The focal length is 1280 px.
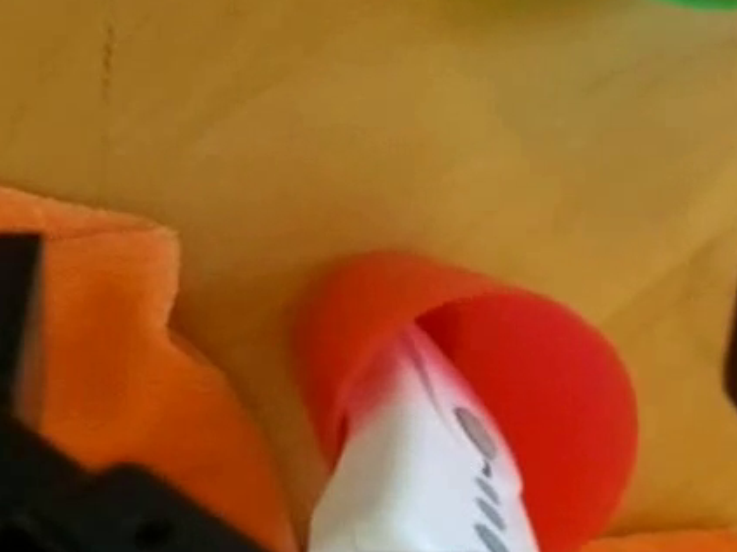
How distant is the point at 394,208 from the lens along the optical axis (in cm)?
38.8

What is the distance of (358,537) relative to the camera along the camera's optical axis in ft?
0.869

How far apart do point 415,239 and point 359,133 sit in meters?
0.037

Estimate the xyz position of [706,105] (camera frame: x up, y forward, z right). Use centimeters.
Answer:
(5.3, 40.9, 10.1)

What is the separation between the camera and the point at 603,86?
0.397 meters

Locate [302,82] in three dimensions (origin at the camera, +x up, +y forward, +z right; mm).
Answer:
(56, 370, -19)

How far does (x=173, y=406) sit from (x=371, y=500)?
8.3 cm

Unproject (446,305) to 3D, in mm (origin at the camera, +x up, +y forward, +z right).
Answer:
(-7, 337, 19)

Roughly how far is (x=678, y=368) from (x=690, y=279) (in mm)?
29

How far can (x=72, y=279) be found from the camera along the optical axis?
0.335 m

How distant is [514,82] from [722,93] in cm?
6.6

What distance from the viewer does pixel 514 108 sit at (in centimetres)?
39.1

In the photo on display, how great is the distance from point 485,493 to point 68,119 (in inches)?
5.96

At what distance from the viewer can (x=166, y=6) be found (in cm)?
35.2

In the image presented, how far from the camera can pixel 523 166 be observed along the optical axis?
39.6 cm

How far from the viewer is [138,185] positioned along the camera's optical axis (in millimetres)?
363

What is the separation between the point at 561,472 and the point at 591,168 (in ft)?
0.363

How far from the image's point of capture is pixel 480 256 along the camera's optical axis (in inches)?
15.74
